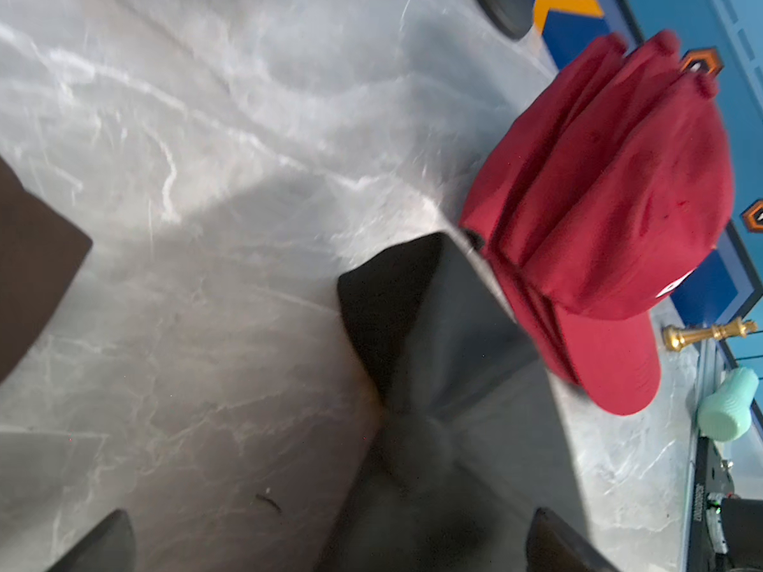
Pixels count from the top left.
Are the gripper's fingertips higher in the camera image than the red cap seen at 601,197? No.
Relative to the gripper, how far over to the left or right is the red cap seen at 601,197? 16.2 centimeters to the right, more or less.
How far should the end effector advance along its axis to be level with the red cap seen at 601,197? 19.3 centimeters.
